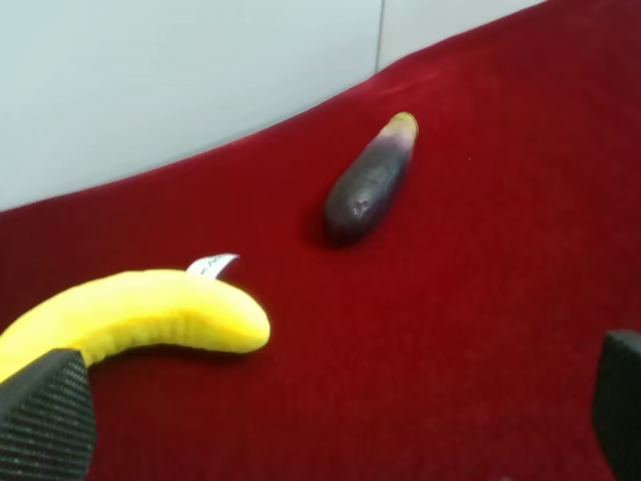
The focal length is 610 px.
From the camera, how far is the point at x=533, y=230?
47.0 cm.
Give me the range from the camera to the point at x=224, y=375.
38.3 cm.
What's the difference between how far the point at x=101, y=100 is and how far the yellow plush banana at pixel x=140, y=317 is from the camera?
10.8 cm.
